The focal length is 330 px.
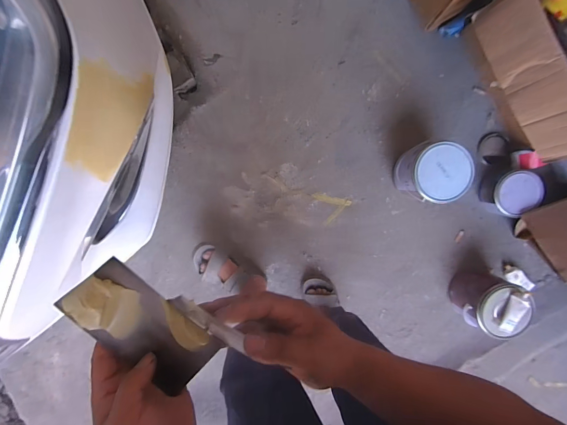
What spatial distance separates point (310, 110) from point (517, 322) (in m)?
0.837

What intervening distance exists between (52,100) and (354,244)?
862 millimetres

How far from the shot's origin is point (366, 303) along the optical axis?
1.077 metres

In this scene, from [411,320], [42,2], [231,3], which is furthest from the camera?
[411,320]

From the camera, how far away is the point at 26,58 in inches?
14.93

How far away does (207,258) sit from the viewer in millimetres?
929

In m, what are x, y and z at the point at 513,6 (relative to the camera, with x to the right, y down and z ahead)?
(0.471, -0.421, 0.682)

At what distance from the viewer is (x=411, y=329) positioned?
3.587 feet

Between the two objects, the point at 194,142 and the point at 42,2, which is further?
the point at 194,142

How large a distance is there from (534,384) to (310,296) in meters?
0.876

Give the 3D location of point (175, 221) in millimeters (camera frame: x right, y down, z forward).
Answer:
(-337, 29, 1037)

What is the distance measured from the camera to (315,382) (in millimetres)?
286

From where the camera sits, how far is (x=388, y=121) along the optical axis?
3.313 feet

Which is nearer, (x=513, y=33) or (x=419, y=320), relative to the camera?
(x=513, y=33)

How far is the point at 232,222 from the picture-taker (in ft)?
3.353

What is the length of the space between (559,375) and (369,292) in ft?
2.585

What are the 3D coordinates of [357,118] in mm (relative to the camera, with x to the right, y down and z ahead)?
(226, -284, 1009)

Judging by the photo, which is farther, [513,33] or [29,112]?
[513,33]

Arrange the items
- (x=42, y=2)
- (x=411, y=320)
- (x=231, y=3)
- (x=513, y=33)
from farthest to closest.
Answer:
(x=411, y=320)
(x=231, y=3)
(x=513, y=33)
(x=42, y=2)

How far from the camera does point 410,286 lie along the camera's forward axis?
3.534 ft

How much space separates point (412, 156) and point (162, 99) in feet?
2.128

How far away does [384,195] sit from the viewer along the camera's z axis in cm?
104.7

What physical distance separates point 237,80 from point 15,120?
2.263 ft
